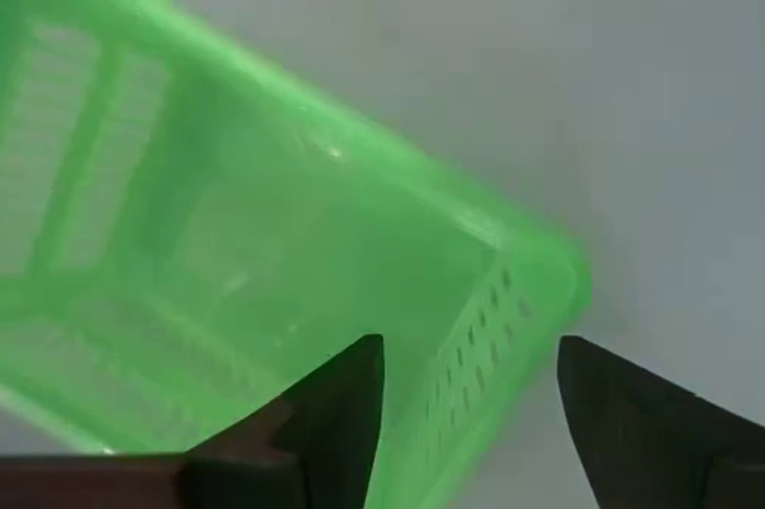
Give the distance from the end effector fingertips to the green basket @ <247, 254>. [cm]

I estimate 11.6cm.

